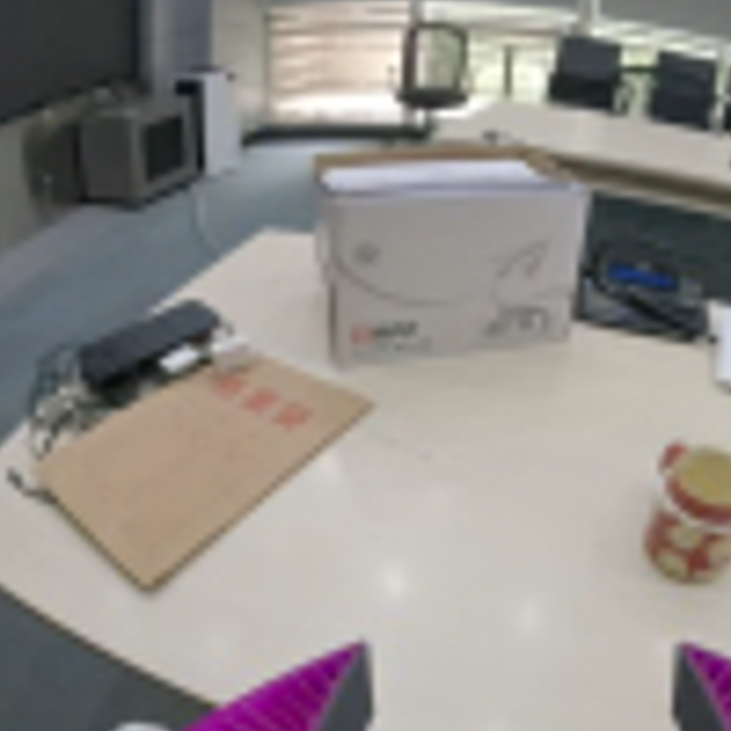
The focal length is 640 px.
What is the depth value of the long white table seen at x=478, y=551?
approximately 54.6 centimeters
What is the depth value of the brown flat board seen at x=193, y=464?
approximately 65.8 centimeters
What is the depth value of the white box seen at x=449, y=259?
approximately 74.7 centimeters
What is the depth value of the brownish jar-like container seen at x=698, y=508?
approximately 45.3 centimeters
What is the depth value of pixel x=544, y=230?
approximately 74.1 centimeters
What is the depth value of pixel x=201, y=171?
approximately 424.0 centimeters
